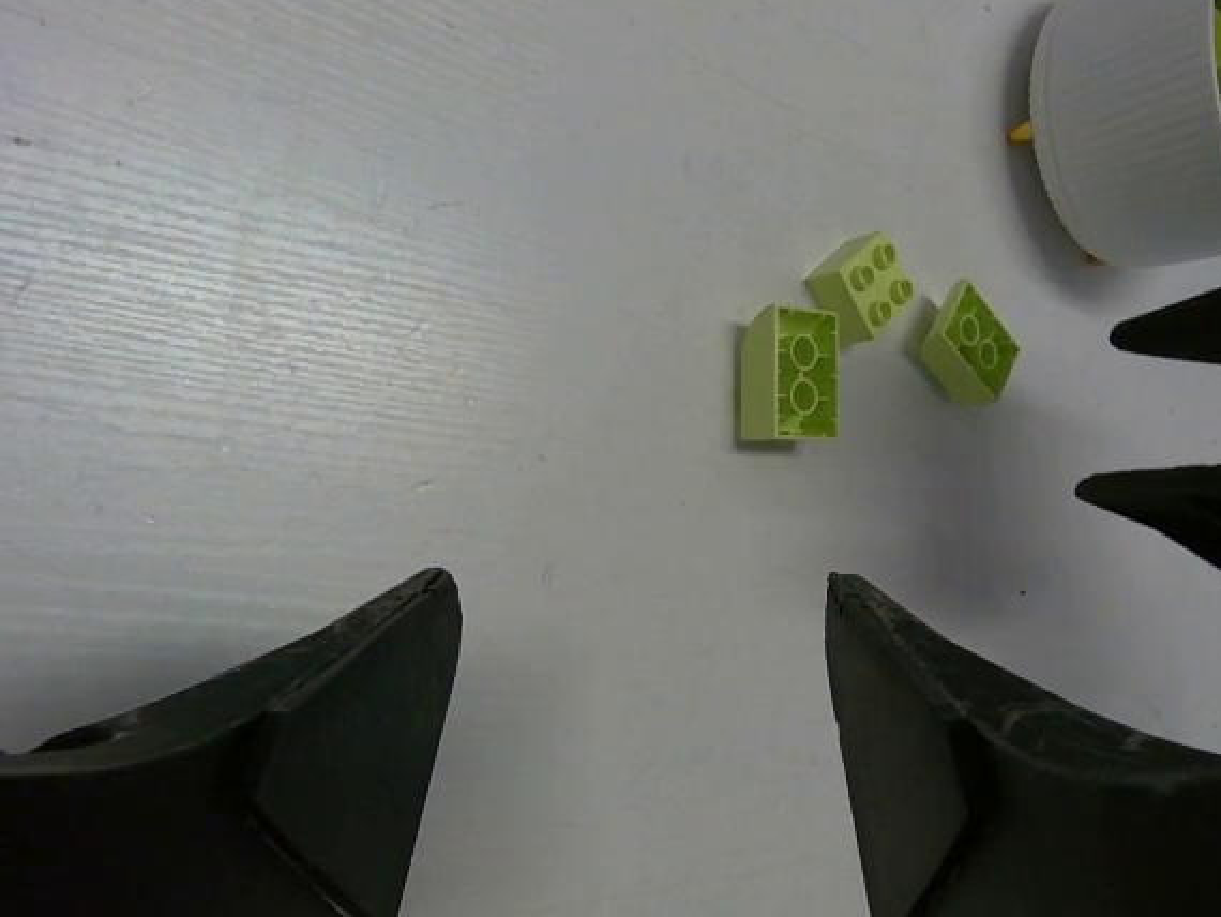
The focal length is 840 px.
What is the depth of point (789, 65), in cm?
32.6
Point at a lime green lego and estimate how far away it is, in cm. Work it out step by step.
Pixel: (787, 401)
Edges: (742, 372), (837, 374)
Size in the image = sqrt((837 - 742)^2 + (374 - 372)^2) = 95 px
True size: about 3.7 cm
Depth = focal length * true size / size in the image = 840 * 3.7 / 95 = 32.7 cm
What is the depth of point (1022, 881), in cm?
6.6
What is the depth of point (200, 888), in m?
0.07
